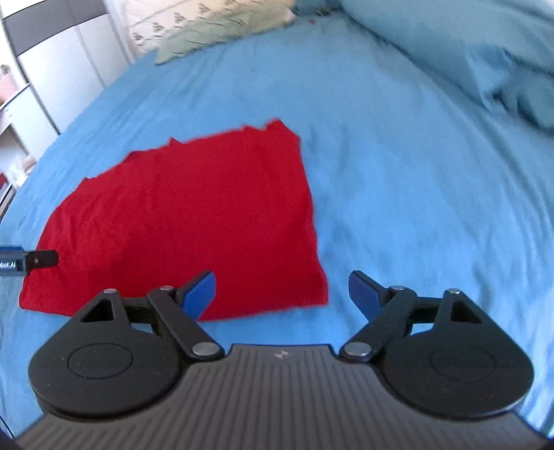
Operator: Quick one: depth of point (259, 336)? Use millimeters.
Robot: about 189 mm
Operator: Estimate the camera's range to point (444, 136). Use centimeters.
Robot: about 28.5 cm
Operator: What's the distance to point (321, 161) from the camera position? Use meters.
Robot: about 0.307 m
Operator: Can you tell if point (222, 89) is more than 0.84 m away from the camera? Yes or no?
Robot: no
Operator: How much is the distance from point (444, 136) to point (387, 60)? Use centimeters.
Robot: about 33.4 cm
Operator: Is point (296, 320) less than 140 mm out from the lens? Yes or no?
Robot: no
